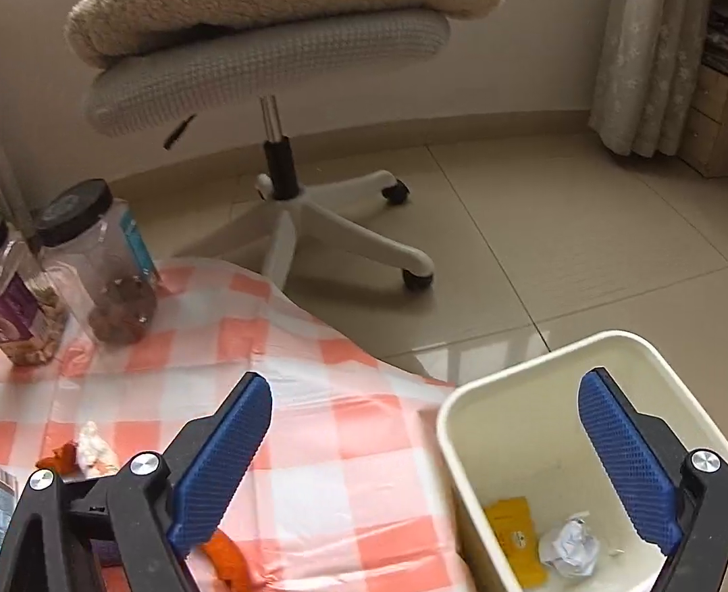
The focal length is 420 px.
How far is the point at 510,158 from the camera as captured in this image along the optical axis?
1141 mm

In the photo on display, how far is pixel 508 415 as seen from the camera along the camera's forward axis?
0.364 m

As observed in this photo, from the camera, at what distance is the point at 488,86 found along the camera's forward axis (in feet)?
3.716

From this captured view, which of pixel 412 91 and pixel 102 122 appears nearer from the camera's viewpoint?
pixel 102 122

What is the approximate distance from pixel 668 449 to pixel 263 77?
17.24 inches

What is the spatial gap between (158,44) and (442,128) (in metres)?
1.000

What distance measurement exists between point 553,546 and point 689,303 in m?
0.618

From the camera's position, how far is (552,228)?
0.890 m

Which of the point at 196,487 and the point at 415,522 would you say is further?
the point at 415,522

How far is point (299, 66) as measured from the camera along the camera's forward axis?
384mm

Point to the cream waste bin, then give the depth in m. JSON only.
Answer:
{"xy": [691, 399], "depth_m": 0.275}

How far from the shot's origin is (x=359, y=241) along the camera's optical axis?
0.751 m

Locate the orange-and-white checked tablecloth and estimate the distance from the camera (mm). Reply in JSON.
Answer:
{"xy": [326, 467], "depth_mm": 301}

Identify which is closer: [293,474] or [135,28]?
[293,474]

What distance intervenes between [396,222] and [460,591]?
825mm

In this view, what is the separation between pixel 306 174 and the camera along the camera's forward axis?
117.5 centimetres

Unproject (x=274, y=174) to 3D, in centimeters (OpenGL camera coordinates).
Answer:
(-17.0, 22.1, -73.7)

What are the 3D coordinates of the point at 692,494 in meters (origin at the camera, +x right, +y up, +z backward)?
(0.061, -0.041, -0.055)

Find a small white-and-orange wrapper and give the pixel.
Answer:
(86, 450)

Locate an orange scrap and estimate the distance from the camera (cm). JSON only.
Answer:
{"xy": [229, 561], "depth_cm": 23.2}

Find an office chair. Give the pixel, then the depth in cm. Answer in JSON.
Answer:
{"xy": [272, 41], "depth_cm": 36.7}

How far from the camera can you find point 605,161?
1.092 meters

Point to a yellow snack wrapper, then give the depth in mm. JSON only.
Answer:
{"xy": [516, 539], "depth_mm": 433}
